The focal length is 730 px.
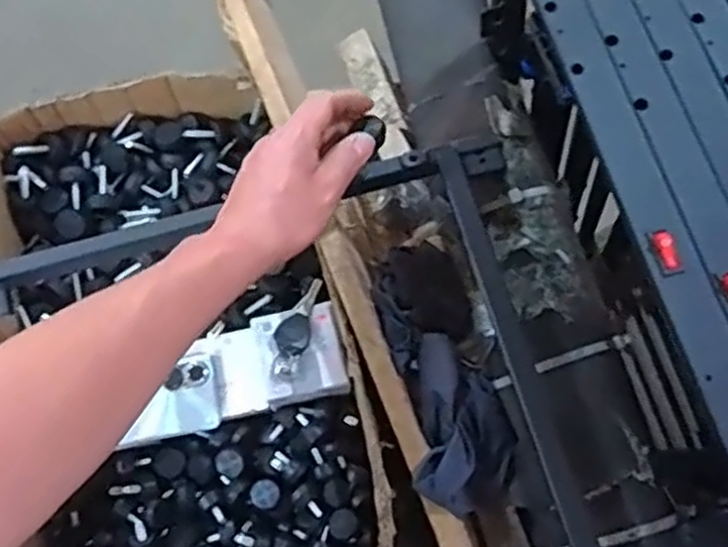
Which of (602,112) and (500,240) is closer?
(602,112)

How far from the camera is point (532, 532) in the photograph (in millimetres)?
608

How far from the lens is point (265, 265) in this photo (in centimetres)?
51.4

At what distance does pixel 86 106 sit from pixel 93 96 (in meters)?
0.014

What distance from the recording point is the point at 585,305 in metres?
0.628

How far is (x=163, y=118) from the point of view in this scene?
802 mm

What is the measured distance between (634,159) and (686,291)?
0.292ft

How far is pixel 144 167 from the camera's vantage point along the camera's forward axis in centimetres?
79.2

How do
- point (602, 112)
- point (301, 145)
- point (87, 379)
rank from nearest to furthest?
point (87, 379) < point (602, 112) < point (301, 145)

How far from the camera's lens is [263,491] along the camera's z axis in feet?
2.239

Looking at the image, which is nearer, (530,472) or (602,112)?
(602,112)

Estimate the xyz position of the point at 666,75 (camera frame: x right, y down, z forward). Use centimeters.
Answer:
(20.0, -13.1, 48.1)

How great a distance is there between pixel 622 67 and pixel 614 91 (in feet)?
0.064

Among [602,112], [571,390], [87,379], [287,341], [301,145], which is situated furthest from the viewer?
[287,341]

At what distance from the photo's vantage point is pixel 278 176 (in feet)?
1.678

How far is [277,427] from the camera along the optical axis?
704 mm

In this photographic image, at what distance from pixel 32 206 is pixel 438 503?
1.691 feet

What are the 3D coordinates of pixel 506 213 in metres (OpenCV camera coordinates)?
(0.128, -0.054, 0.652)

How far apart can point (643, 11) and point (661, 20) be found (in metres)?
0.014

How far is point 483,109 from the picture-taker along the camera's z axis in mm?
686

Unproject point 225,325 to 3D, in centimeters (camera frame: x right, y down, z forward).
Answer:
(-14.1, 5.3, 73.9)

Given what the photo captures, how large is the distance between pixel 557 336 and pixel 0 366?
42.3cm

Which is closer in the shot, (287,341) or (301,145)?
(301,145)
